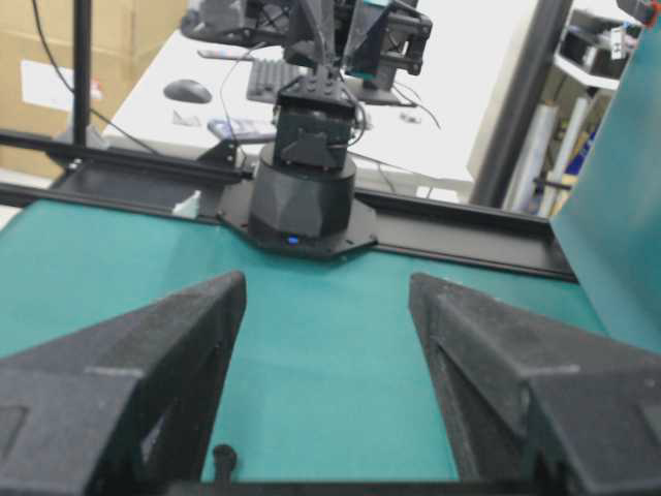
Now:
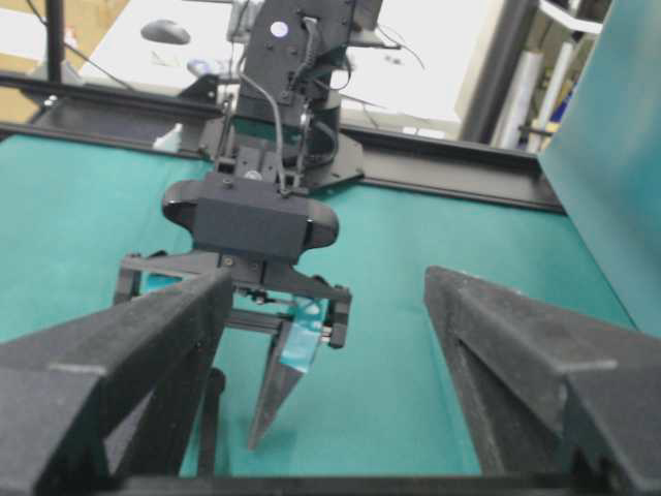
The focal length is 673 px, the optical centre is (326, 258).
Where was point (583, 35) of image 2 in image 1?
[598, 91]
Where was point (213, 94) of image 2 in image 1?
[232, 158]
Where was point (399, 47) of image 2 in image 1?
[414, 105]
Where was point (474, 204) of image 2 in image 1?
[486, 270]
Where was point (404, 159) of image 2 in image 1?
[417, 224]
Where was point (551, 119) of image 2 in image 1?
[566, 170]
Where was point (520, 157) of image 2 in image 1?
[532, 222]
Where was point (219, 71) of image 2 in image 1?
[238, 132]
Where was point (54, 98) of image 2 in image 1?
[78, 161]
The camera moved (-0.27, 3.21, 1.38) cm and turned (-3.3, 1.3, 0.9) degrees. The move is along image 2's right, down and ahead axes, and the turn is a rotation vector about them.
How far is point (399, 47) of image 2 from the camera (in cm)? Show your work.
In image 1: (414, 105)
Lens distortion: small
Without the rotation = (414, 105) rotated by (3.3, -1.3, -0.9) degrees = (397, 63)
Disparity in y = 63 - 47 = 16 px
Pixels from centre = 63 - 258 = -195 px
Depth = (focal length * move down - pixels from centre * move ahead) / disparity = (673 * 3.21 - (-195) * 1.38) / 16 = (2160.33 - (-269.1)) / 16 = 2429.43 / 16 = 151.8 cm
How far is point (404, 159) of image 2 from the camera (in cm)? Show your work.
In image 1: (417, 224)
Lens distortion: small
Without the rotation = (417, 224) rotated by (3.3, -1.3, -0.9) degrees = (401, 184)
Disparity in y = 184 - 159 = 25 px
Pixels from centre = 184 - 258 = -74 px
Depth = (focal length * move down - pixels from centre * move ahead) / disparity = (673 * 3.21 - (-74) * 1.38) / 25 = (2160.33 - (-102.12)) / 25 = 2262.45 / 25 = 90.5 cm
